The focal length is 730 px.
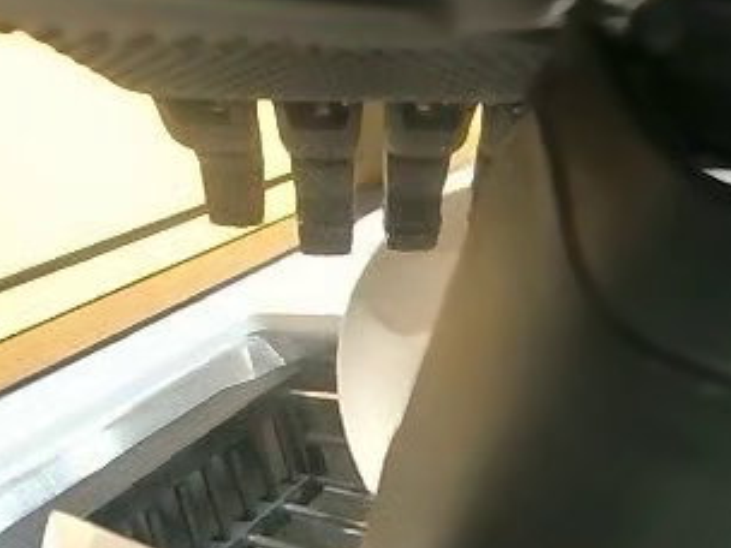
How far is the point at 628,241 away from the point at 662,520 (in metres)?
0.024

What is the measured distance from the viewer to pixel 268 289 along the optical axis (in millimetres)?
587

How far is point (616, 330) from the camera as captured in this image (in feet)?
0.186

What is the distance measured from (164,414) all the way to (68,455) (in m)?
0.070

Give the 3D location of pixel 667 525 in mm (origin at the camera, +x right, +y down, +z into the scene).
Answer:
(26, 21, 60)

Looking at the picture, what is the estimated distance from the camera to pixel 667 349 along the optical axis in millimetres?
56

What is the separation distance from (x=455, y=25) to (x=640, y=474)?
41mm

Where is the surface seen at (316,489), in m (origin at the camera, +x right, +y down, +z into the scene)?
(-0.031, 0.137, 0.460)

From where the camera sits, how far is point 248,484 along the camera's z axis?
1.473 ft

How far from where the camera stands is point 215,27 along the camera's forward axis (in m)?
0.066

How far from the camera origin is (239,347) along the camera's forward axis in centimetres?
53.8

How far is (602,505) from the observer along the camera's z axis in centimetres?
6.2

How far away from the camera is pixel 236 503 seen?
441 millimetres

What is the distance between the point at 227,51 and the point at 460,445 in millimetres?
45

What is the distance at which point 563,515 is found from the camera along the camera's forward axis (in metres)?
0.063

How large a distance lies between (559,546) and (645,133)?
37 mm

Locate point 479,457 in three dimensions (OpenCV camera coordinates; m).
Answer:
(0.011, 0.017, 0.067)

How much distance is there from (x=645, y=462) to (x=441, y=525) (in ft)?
0.070
